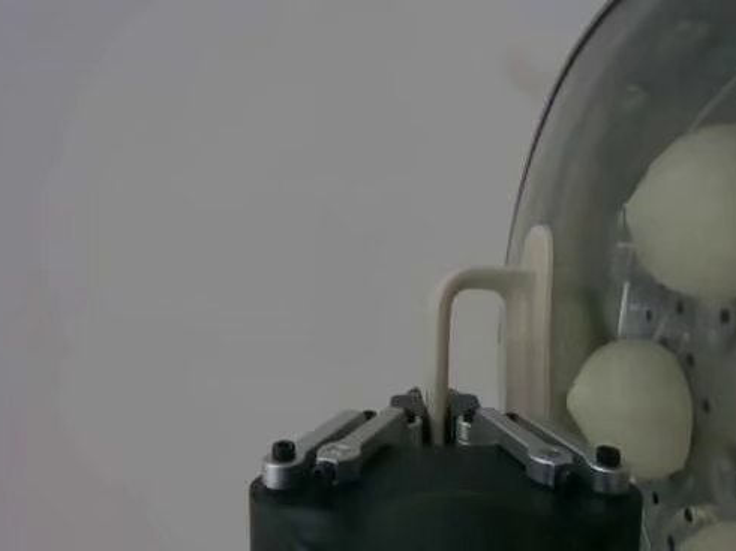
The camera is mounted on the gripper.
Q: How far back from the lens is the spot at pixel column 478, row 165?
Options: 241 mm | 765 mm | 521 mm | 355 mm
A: 521 mm
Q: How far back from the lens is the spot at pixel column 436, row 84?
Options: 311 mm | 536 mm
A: 536 mm
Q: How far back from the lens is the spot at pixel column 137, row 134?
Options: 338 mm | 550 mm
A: 550 mm
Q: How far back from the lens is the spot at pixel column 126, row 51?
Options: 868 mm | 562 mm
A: 562 mm
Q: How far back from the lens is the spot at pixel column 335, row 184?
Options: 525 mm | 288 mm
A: 525 mm
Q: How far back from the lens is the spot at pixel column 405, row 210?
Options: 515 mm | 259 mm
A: 515 mm
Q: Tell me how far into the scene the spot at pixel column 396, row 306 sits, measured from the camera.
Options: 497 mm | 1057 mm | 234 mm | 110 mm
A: 497 mm
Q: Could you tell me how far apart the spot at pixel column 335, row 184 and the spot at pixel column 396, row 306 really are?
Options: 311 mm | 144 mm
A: 144 mm
